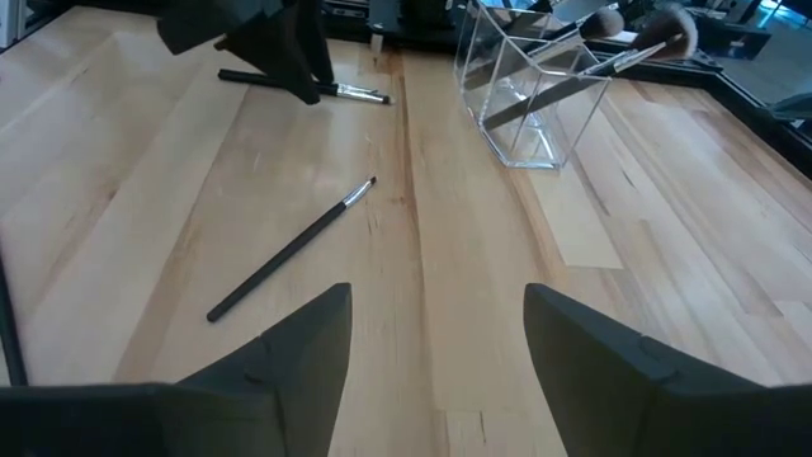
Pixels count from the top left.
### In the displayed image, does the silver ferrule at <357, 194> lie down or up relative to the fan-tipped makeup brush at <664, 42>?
down

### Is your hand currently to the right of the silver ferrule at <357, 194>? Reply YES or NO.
YES

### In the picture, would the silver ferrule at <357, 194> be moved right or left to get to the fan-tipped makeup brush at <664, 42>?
right

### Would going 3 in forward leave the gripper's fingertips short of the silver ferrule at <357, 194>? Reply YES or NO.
YES

